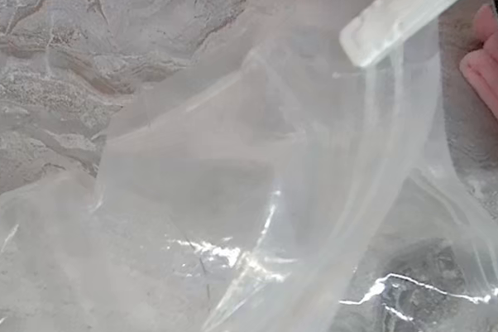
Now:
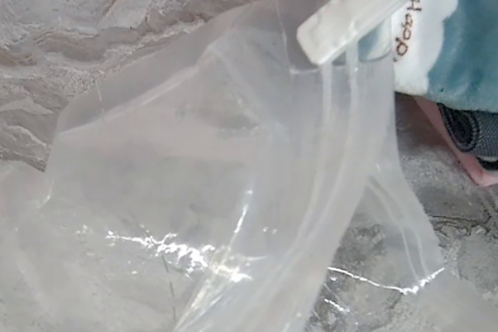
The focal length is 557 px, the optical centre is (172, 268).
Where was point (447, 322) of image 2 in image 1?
out of view
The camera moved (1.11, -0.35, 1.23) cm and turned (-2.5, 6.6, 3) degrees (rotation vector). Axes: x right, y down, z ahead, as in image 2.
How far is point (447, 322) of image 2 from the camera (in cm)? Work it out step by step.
In image 1: out of view, so can't triangulate
Depth by eye ≈ 37.8 cm
